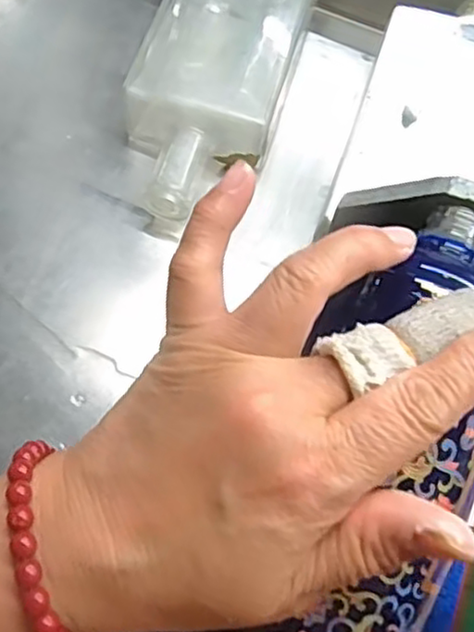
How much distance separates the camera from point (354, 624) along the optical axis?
0.232m

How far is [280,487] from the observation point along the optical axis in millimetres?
190

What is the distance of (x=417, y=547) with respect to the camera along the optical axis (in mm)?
191

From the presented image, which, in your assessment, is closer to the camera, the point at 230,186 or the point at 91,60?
the point at 230,186

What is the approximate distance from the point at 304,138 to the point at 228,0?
0.324ft

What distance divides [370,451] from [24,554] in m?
0.103

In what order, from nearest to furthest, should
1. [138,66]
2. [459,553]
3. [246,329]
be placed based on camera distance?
[459,553] < [246,329] < [138,66]

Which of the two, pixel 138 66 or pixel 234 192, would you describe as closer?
pixel 234 192

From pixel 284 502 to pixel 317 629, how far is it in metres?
0.066

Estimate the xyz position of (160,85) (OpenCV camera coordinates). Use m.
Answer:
(-0.045, -0.136, 0.396)

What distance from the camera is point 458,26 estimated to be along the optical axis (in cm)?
42.0

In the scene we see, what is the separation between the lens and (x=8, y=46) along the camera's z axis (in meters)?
0.454

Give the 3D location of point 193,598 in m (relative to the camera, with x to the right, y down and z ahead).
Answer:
(-0.012, 0.077, 0.198)

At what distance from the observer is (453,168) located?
0.384m

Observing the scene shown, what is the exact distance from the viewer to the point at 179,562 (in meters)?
0.196

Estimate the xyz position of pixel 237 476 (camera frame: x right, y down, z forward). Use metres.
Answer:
(0.000, 0.043, 0.193)

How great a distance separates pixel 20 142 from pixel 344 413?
0.314 metres

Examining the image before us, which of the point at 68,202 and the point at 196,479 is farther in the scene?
the point at 68,202

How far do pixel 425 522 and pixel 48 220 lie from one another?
29.2 cm

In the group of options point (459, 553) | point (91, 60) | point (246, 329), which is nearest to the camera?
point (459, 553)

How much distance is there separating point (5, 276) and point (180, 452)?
0.755 feet

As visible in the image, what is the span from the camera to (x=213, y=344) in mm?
210

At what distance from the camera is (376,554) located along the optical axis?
0.198 meters
